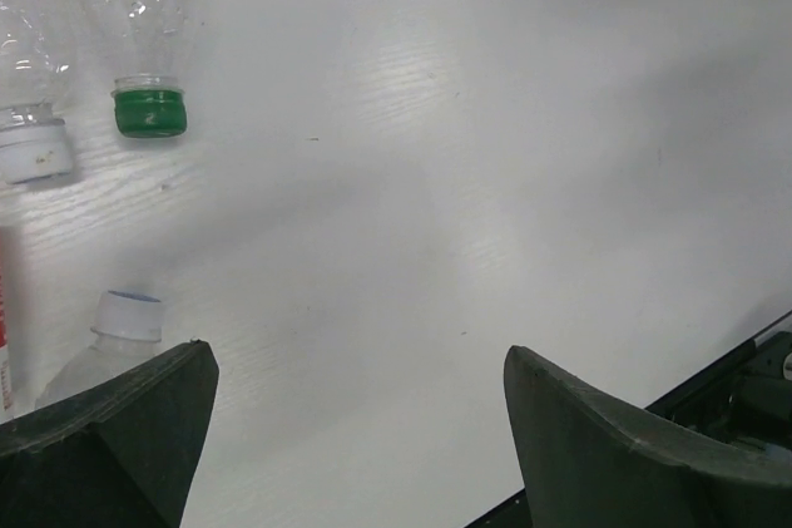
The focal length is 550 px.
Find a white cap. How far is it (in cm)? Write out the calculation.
Pixel: (129, 316)
Opposite edges: (97, 310), (161, 321)
Size in the image = sqrt((161 - 97)^2 + (321 - 310)^2) = 65 px
Real size ≈ 2.9 cm
Depth = focal length * real size / size in the image = 550 * 2.9 / 65 = 24.5 cm
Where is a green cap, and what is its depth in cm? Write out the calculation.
Pixel: (151, 112)
Opposite edges: (150, 89), (150, 137)
Size in the image = 137 - 89 = 48 px
Real size ≈ 2.1 cm
Depth = focal length * real size / size in the image = 550 * 2.1 / 48 = 24.1 cm
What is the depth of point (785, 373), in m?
0.56
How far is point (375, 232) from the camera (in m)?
0.35
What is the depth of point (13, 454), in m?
0.07
